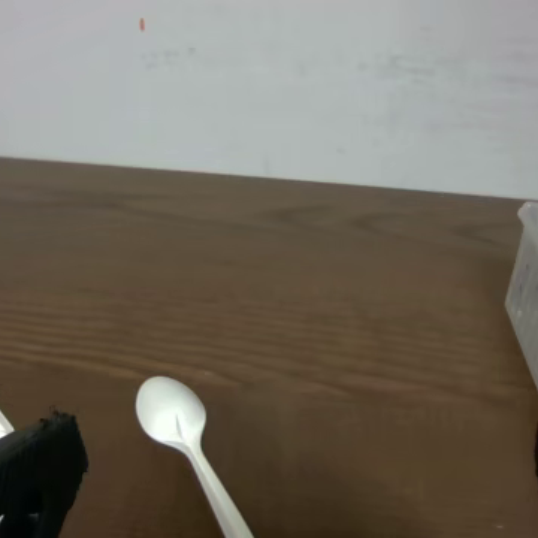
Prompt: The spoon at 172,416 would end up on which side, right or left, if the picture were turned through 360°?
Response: left

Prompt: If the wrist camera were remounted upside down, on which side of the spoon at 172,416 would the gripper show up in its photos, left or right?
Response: left

